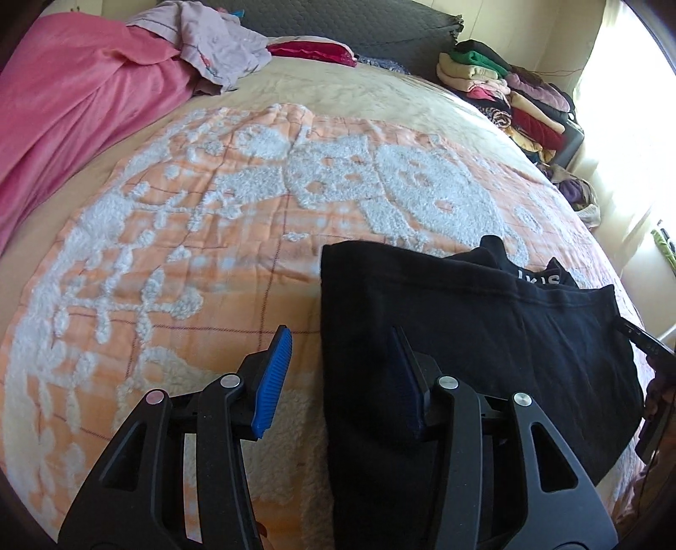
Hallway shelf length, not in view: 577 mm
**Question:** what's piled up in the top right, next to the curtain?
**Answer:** It's a stack of folded clothes in various colours.

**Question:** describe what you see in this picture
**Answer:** A black gripper with blue-tipped jaws is over a bed where a black garment lies on an orange and white patterned cloth, with pink fabric at the left, piled clothes at the back, and part of another black tool at the right edge.

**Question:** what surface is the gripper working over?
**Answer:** It's working over a bed with an orange and white patterned cloth spread on it.

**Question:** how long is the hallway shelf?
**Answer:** The hallway shelf is 577 mm long.

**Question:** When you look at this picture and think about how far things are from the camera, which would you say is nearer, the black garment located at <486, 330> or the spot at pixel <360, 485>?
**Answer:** spot at pixel <360, 485>

